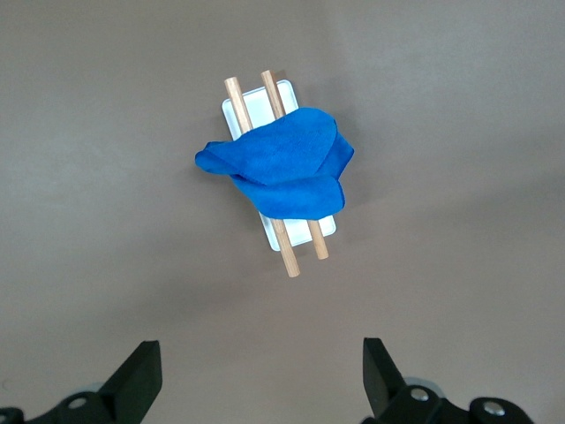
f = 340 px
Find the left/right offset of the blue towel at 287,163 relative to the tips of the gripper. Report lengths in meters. I'd say 0.012 m to the right.
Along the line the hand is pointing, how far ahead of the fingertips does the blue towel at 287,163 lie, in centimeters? Close to 22.5 cm.
